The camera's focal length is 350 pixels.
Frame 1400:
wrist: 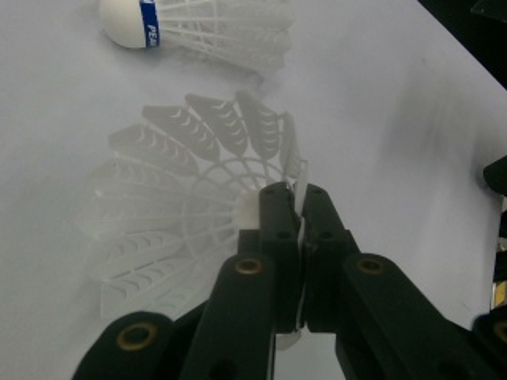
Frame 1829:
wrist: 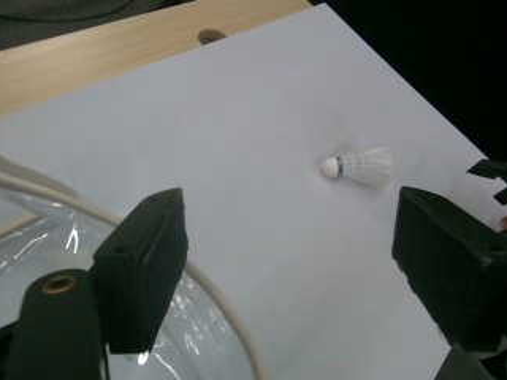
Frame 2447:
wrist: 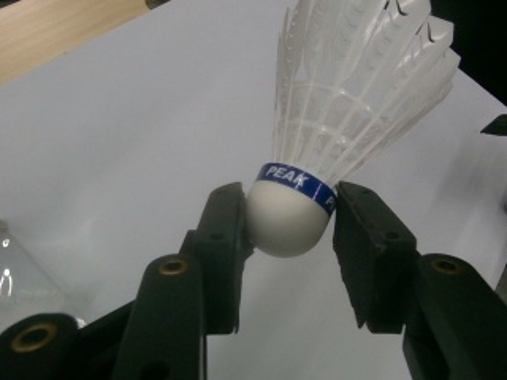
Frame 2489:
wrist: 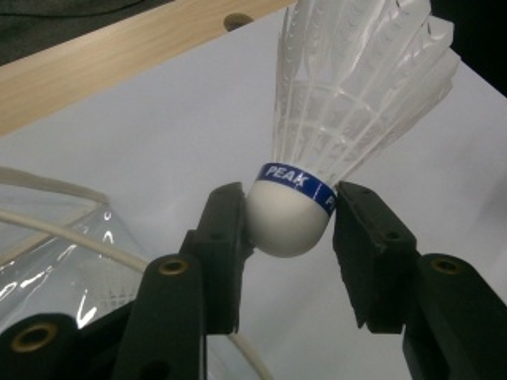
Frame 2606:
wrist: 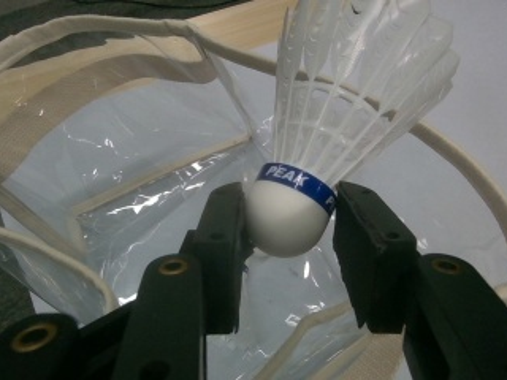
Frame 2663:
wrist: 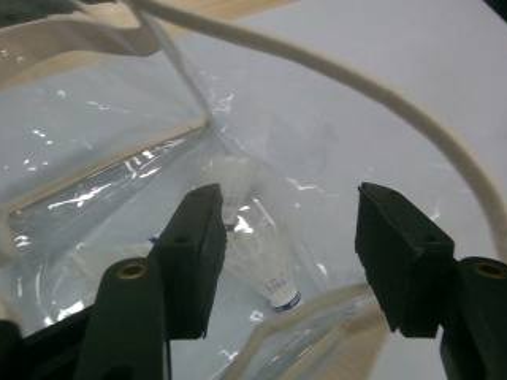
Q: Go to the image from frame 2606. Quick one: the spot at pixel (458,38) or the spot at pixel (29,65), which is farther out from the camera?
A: The spot at pixel (458,38) is the more distant one.
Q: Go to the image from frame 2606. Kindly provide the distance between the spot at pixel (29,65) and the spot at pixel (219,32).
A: ~9.3 inches
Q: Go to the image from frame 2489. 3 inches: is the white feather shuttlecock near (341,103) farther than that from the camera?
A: yes
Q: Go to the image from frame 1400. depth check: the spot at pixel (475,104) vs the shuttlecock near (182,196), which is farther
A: That would be the spot at pixel (475,104).
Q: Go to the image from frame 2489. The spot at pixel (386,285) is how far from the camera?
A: 2.9 inches from the camera.
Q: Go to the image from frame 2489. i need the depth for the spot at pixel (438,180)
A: I'd estimate 16.8 inches.
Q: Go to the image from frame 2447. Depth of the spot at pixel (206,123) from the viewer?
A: Estimated at 14.1 inches.
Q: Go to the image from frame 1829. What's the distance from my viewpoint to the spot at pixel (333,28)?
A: About 23.5 inches.
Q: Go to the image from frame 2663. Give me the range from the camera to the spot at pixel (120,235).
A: Looks like 11.9 inches.
